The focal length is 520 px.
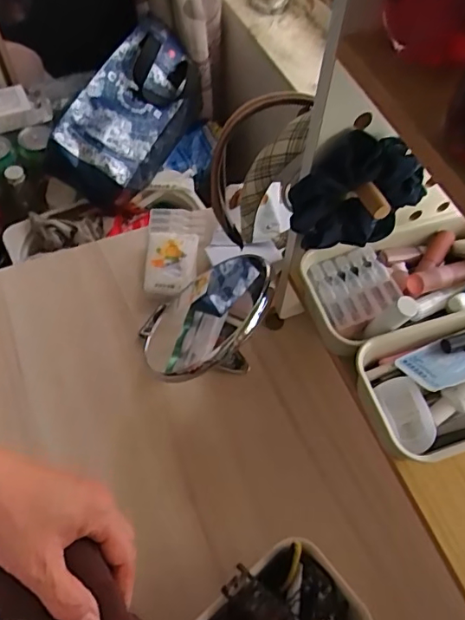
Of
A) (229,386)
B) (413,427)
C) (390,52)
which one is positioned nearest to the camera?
(390,52)

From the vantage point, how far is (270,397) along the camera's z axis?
1.748 feet

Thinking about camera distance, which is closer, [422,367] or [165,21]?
[422,367]

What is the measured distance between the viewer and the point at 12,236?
0.794 meters

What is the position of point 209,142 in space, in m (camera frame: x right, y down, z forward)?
(-0.044, -0.316, 0.977)

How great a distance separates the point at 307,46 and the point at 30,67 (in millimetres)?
470

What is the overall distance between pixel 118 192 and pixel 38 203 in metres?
0.142

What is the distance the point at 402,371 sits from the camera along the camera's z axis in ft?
1.342

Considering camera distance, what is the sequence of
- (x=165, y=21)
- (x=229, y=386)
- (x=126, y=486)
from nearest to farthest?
(x=126, y=486)
(x=229, y=386)
(x=165, y=21)

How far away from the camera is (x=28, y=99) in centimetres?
81.4

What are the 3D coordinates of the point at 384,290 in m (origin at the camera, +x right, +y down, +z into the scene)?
(0.130, -0.016, 0.438)

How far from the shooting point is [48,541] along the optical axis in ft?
0.985

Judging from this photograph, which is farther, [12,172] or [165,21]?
[165,21]

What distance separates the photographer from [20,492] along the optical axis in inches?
11.96

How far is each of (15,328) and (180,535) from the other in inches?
10.62

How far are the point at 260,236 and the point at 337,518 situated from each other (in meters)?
0.303

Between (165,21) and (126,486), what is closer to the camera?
(126,486)

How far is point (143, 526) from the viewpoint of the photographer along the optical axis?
0.464 meters

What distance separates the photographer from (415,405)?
0.393m

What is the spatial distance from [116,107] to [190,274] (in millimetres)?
379

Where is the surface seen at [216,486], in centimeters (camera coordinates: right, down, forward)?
(-1.5, 16.6, 48.9)

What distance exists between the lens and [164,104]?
0.842 m

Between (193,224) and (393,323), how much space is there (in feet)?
1.000
